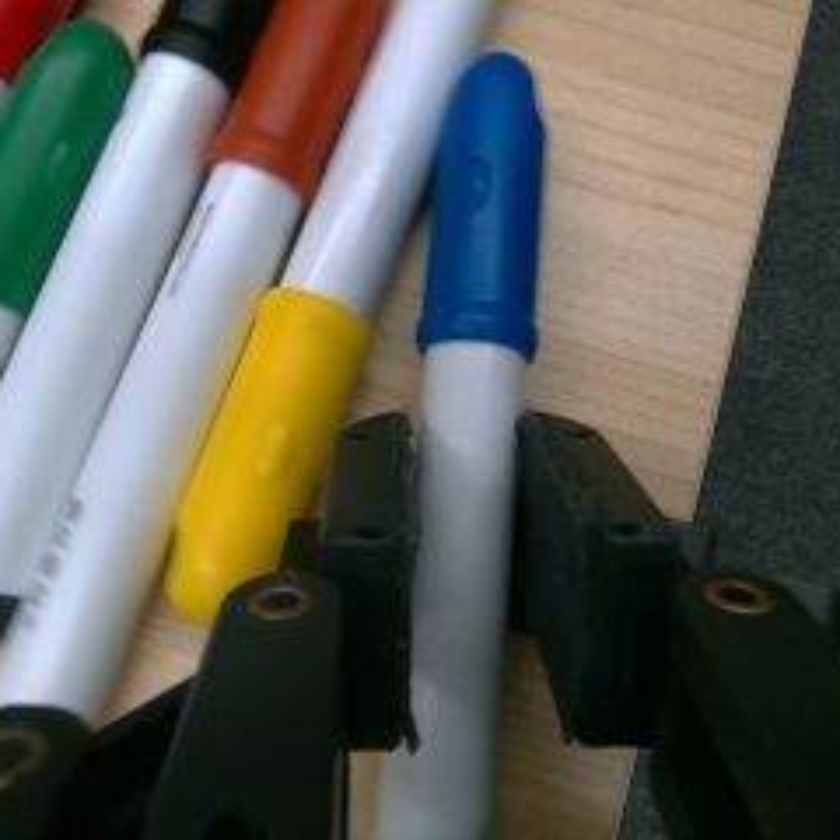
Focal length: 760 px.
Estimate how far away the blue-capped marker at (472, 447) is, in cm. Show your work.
Physical size: about 1.1 cm
Opposite edges: (420, 444), (514, 451)
Size in pixels = sqrt((514 - 420)^2 + (451 - 444)^2) = 94 px
Depth = focal length * physical size / size in pixels = 760 * 1.1 / 94 = 8.9 cm
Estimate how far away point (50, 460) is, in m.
0.106
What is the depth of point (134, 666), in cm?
11.1
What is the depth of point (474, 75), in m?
0.098
